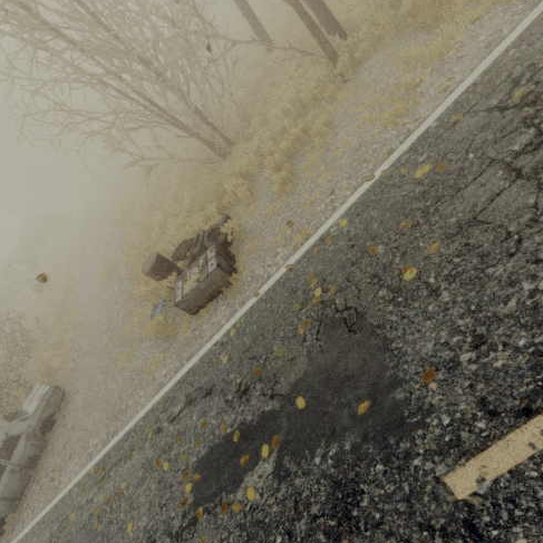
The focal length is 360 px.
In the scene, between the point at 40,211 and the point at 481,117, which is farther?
the point at 40,211

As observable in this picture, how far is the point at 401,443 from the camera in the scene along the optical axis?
3094 mm

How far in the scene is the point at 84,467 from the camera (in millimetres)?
6889

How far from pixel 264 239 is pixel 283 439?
151 inches

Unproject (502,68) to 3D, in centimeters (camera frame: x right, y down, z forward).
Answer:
(277, -243, 474)

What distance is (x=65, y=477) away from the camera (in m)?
7.45

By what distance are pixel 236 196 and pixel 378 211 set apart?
462cm

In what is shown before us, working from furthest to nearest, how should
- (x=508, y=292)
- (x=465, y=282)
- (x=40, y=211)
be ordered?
(x=40, y=211), (x=465, y=282), (x=508, y=292)

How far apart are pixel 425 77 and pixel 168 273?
19.6ft

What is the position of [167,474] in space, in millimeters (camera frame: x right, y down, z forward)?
(-1535, 2990, 4930)

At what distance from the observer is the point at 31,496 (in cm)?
815

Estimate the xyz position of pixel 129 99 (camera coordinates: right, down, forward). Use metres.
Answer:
(-3.28, -3.90, 8.31)

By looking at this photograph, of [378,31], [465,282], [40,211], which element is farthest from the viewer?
[40,211]

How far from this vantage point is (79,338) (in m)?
12.3

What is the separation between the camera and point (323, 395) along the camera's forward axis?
3876 mm

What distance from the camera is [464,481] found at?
105 inches

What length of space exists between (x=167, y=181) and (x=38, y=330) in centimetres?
986

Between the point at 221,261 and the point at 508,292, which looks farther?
the point at 221,261

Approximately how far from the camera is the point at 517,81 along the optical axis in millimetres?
4437

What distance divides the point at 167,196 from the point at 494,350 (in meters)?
10.0

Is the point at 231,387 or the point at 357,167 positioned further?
the point at 357,167

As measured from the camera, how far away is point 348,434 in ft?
11.3
